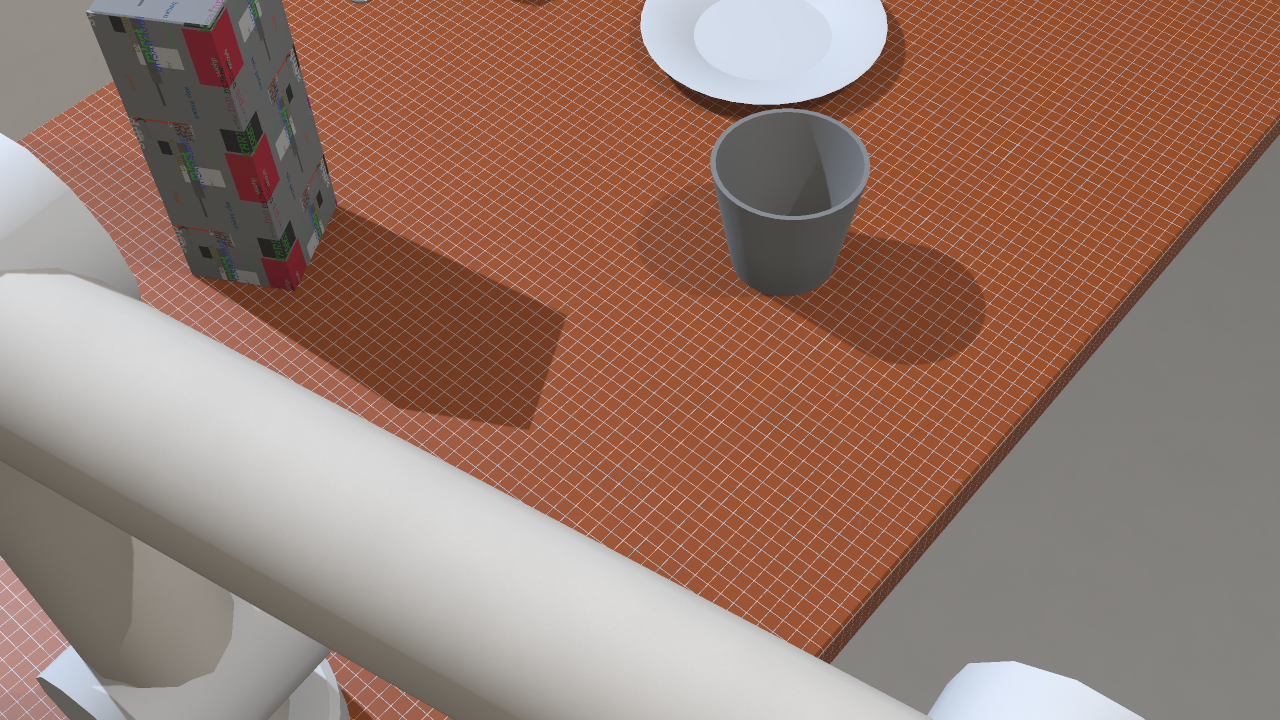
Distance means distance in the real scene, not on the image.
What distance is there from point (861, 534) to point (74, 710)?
1.260ft

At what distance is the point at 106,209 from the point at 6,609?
283mm

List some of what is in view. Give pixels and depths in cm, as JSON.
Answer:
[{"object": "cup", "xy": [787, 183], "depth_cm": 86.6}]

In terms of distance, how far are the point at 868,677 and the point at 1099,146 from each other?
75.3 centimetres

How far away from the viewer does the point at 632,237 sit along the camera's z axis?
0.88 m

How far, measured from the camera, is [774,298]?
849mm

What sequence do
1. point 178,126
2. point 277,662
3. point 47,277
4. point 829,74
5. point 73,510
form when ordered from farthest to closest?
point 829,74
point 178,126
point 277,662
point 73,510
point 47,277

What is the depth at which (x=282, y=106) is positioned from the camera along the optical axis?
80.4 centimetres

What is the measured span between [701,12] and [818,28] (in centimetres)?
8.2

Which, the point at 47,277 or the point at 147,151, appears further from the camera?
the point at 147,151

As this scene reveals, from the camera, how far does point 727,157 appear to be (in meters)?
0.83

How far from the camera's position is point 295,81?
32.14 inches

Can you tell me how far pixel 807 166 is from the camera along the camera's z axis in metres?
0.85

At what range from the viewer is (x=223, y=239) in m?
0.84

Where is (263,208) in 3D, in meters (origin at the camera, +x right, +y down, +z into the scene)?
(-0.211, -0.085, 0.808)

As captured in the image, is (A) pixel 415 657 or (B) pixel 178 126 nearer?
(A) pixel 415 657

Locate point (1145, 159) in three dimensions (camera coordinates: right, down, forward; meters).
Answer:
(0.319, -0.127, 0.913)

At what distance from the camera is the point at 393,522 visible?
0.39 m
